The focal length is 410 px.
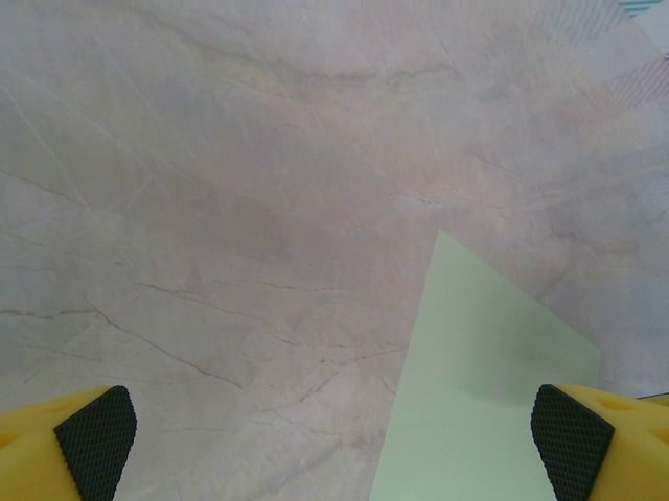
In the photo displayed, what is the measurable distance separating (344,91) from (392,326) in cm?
12.5

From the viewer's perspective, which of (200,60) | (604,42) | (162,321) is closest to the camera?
(162,321)

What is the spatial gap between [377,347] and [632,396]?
0.273 meters

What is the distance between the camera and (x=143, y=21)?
0.163 metres

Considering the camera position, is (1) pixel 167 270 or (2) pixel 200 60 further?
(2) pixel 200 60

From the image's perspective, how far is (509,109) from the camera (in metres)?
0.305

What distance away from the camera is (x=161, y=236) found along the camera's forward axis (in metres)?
0.152

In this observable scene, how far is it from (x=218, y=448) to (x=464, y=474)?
0.451 feet

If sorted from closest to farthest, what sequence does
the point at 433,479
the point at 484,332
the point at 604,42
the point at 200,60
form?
the point at 200,60
the point at 433,479
the point at 484,332
the point at 604,42

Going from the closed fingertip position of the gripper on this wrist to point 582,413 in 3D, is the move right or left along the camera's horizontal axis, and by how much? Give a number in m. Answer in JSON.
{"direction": "right", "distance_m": 0.047}

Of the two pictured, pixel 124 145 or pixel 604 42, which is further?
pixel 604 42

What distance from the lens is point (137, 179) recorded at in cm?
15.1

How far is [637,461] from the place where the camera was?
6.3cm

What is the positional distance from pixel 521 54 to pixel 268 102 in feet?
0.817

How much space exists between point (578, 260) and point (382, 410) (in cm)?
22.6

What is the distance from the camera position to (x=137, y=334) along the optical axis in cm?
14.2

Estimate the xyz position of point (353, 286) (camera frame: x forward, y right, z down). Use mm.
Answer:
(197, 12, 17)

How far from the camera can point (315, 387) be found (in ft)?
0.580

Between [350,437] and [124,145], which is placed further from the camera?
[350,437]

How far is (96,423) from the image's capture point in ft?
0.263

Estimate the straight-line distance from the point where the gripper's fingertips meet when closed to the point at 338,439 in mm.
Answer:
97

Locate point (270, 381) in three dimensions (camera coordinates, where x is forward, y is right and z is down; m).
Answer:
(0.166, -0.024, 0.053)

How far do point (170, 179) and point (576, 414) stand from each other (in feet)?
0.484

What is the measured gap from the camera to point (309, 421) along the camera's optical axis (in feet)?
0.566

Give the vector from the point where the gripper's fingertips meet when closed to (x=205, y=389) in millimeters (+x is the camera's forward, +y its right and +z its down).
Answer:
(59, -46, 16)

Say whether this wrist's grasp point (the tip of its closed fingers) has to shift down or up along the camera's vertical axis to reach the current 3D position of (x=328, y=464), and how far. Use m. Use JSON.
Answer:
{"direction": "down", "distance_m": 0.056}

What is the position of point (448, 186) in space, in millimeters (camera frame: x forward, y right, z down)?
(250, 73, -40)
